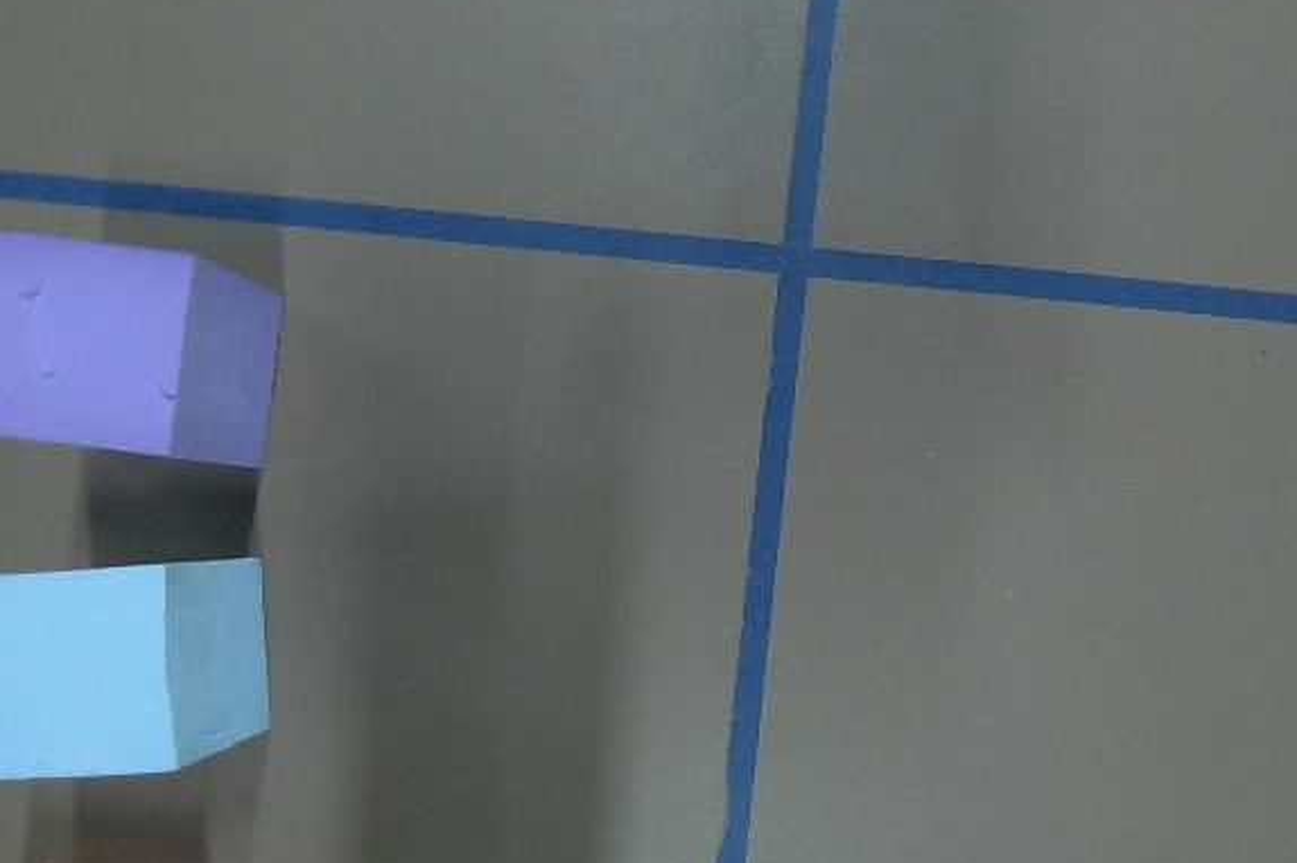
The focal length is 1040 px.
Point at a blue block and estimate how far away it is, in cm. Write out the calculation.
Pixel: (125, 669)
Edges: (124, 568), (137, 775)
Size in the image = √((137 - 124)² + (775 - 568)²) = 207 px
Real size ≈ 5.9 cm
Distance = focal length · real size / size in the image = 1040 · 5.9 / 207 = 29.6 cm
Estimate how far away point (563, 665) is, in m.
0.36
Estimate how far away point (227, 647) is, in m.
0.34
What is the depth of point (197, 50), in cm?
36.8
